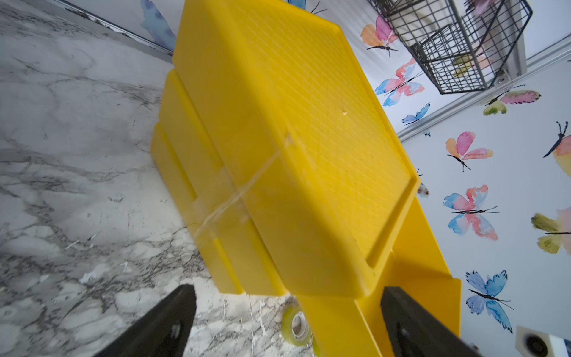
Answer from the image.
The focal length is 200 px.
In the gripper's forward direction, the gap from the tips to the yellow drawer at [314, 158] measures 5.6 cm.
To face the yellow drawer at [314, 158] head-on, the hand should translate 1.6 cm right and 4.4 cm up.
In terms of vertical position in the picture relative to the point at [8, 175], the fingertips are further down.
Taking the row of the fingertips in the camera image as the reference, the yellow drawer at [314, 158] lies above it.
